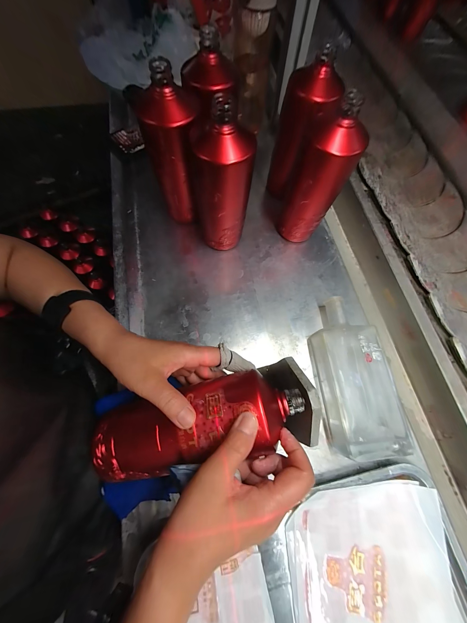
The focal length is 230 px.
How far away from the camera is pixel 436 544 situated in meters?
0.283

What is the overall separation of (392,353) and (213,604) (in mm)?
430

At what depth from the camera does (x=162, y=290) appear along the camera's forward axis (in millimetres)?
392

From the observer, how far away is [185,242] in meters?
0.423

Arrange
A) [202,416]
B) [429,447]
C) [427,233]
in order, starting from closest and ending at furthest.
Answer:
[202,416] → [429,447] → [427,233]

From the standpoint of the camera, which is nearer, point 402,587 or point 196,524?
point 196,524

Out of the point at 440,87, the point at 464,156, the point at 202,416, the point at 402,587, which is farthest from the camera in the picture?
the point at 440,87

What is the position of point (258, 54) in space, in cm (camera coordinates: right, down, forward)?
(4.9, -50.8, 44.8)

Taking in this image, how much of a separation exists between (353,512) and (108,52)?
3.170ft

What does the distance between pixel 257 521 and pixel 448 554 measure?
310 mm

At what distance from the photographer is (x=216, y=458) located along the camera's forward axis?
178mm

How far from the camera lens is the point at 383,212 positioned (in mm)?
441

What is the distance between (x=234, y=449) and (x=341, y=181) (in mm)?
356

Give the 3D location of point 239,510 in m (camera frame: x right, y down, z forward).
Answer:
(0.004, 0.147, 0.168)

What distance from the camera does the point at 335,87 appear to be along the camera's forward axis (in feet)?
1.135

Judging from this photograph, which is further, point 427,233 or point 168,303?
point 427,233

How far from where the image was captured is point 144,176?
18.37 inches

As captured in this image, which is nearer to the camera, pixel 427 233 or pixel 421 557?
pixel 421 557

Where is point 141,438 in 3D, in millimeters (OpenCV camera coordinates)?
(-93, 129, 229)

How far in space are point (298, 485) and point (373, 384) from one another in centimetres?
19.6

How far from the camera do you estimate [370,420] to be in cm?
29.7

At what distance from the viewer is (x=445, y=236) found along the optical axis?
42.9 centimetres

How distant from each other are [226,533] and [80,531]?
0.832 feet
